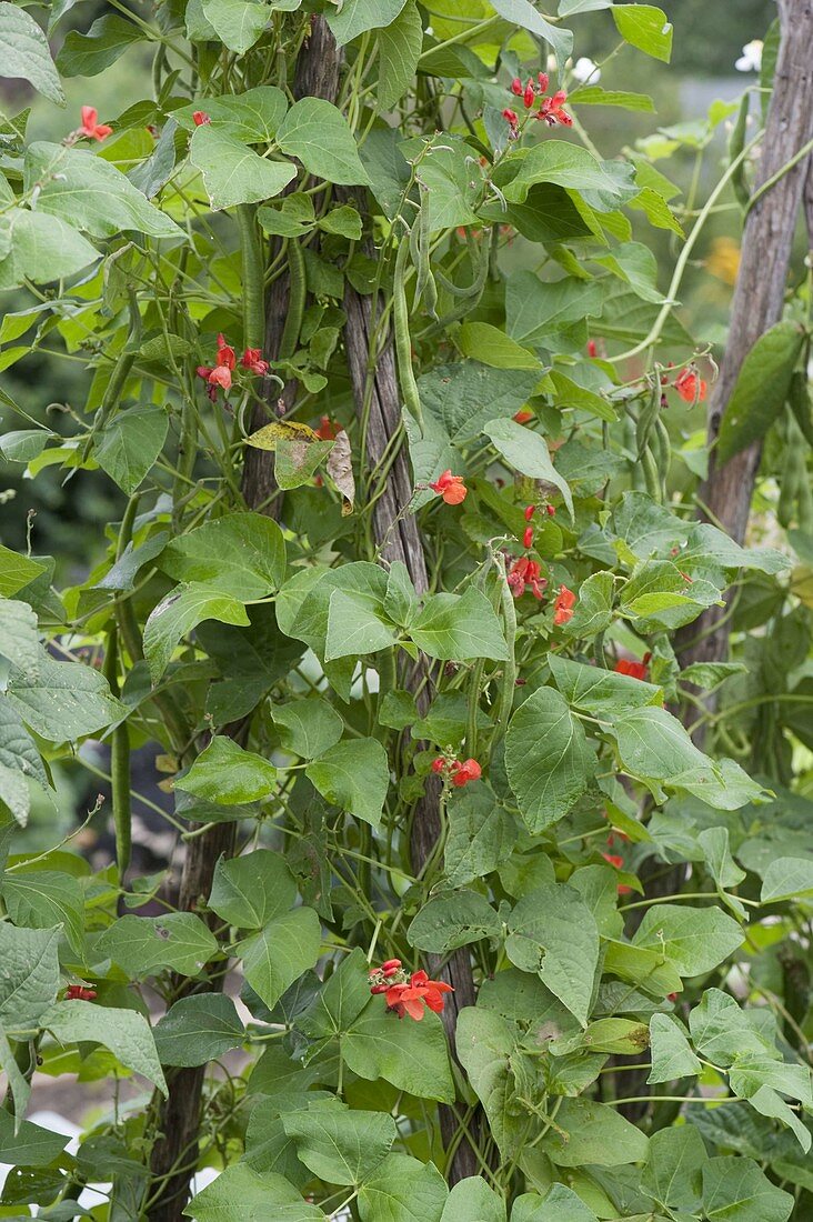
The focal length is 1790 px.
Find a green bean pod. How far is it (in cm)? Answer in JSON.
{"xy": [119, 764], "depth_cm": 154.9}
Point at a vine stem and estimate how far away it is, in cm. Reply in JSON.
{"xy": [686, 254], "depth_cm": 178.3}
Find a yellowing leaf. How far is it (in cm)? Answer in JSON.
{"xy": [280, 434], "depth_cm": 140.2}
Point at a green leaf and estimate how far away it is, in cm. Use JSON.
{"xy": [91, 193], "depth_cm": 118.0}
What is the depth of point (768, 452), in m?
1.968
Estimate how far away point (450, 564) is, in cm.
151.5
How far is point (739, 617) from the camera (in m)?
1.964
